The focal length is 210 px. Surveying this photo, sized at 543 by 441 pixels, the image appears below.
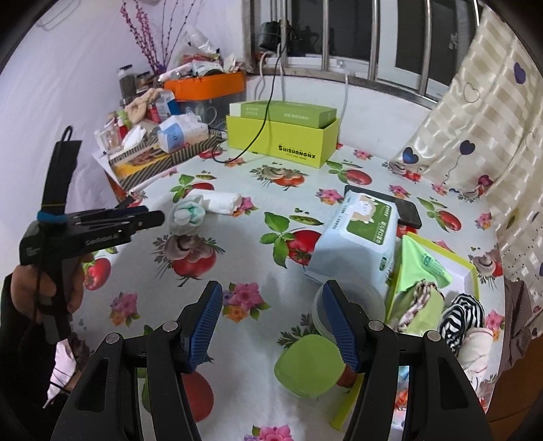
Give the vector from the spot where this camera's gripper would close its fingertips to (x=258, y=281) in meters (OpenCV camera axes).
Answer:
(-0.017, 0.027, 0.129)

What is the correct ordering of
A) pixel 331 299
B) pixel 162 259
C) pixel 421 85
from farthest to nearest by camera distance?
pixel 421 85 → pixel 162 259 → pixel 331 299

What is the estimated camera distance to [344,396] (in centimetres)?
15.4

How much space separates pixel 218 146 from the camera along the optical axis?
21.84 inches

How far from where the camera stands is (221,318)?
8.73 inches

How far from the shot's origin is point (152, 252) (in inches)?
11.37

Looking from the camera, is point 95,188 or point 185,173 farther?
point 95,188

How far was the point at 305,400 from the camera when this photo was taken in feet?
0.510

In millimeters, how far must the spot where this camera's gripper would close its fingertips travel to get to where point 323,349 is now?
73

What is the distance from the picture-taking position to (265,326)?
21.6cm

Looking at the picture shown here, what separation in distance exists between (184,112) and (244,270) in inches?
26.10

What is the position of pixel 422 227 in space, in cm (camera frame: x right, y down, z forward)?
(29.0, -0.7, 32.6)

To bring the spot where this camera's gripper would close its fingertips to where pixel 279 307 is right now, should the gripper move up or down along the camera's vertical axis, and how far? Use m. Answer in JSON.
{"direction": "down", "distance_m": 0.053}

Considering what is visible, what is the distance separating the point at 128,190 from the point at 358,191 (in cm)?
52.5

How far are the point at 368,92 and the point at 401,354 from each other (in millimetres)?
584

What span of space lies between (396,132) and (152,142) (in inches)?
30.32

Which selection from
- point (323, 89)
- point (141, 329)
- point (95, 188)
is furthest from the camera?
point (95, 188)

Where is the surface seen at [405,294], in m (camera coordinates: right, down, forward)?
(0.164, 0.078, 0.207)

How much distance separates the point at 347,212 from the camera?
252mm

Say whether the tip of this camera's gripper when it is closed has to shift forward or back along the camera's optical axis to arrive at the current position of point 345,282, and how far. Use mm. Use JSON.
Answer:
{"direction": "forward", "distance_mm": 60}

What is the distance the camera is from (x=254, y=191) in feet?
1.285

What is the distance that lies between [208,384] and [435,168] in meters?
0.629

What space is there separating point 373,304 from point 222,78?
0.682 meters

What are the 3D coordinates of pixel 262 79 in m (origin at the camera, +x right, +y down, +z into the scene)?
(-0.029, -0.504, 0.566)

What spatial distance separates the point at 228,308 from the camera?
0.760 ft

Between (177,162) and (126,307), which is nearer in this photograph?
(126,307)

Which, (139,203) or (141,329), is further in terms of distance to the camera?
(139,203)
